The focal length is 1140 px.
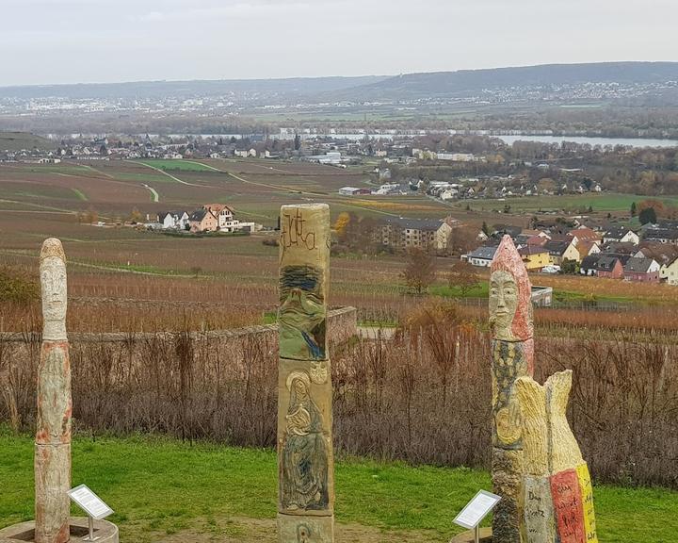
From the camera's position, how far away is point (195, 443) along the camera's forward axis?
1611 cm

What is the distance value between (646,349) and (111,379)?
8453 millimetres

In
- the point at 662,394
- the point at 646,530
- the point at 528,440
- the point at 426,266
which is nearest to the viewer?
the point at 528,440

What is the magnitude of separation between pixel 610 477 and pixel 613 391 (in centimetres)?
243

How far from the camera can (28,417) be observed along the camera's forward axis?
56.3 feet

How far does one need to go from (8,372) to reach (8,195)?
5853 cm

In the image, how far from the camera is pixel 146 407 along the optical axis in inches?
666

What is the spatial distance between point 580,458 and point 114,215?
61253 mm

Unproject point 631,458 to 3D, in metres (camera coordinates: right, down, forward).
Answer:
(3.70, 2.36, 14.43)

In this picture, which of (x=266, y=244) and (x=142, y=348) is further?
(x=266, y=244)

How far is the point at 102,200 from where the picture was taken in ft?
247

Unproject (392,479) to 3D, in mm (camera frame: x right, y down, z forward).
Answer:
(655, 2557, 14055)

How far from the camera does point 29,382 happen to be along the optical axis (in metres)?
17.9

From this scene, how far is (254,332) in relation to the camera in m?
22.1

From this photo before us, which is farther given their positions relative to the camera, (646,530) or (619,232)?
(619,232)

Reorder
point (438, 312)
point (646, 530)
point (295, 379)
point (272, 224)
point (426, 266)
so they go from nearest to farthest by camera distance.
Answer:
point (295, 379) → point (646, 530) → point (438, 312) → point (426, 266) → point (272, 224)

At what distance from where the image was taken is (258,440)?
1602 centimetres

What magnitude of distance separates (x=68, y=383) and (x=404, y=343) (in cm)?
1067

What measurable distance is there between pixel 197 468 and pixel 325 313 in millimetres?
5343

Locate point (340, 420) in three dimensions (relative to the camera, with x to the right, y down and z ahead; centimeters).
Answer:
(2, 214, 1638)

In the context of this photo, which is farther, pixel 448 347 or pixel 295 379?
pixel 448 347

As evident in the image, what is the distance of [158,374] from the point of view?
58.1 feet

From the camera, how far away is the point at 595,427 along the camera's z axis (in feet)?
50.9
